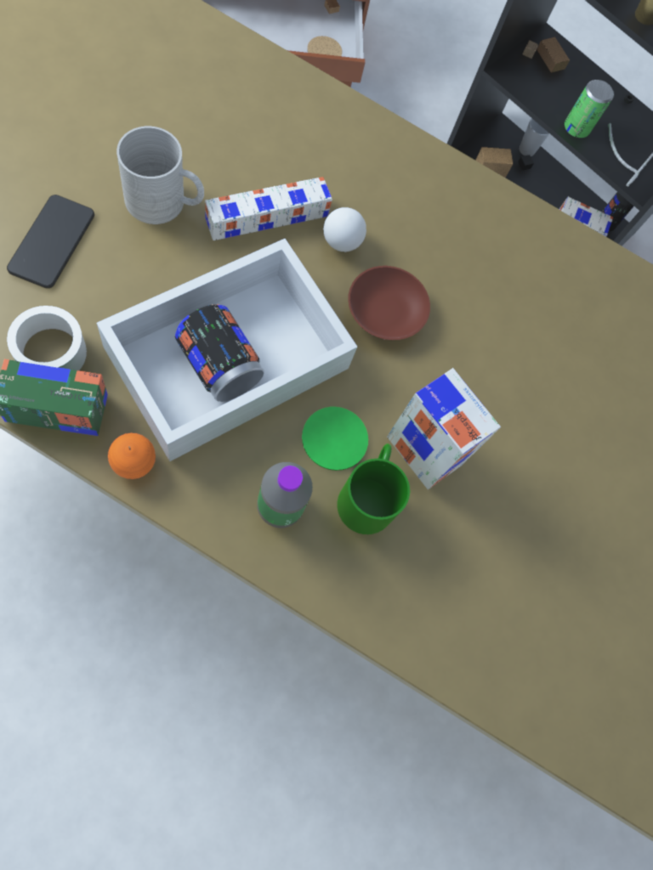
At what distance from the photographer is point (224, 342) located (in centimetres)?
105.7

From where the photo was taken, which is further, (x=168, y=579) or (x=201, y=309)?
(x=168, y=579)

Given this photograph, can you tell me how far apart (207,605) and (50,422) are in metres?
0.76

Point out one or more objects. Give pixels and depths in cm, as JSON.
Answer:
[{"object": "bowl", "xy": [388, 302], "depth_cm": 121.5}, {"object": "mug", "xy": [373, 494], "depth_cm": 110.5}]

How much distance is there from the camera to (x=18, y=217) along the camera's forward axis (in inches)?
46.30

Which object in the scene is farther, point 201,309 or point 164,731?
point 164,731

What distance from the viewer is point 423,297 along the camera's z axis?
1206 mm

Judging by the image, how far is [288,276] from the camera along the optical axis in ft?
3.83

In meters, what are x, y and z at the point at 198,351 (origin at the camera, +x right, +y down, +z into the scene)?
(-0.175, -0.115, 1.062)

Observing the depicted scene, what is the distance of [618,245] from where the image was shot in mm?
1323

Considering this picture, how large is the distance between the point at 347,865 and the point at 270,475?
100.5cm

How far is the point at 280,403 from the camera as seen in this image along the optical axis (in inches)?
44.54

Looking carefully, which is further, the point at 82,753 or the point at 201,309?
the point at 82,753

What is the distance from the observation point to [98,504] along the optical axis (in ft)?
5.68

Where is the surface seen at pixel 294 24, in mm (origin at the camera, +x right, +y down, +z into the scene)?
(-84, -1087, 2050)

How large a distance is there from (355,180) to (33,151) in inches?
20.25

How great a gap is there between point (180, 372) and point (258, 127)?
0.47m

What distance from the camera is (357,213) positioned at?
1.20 m
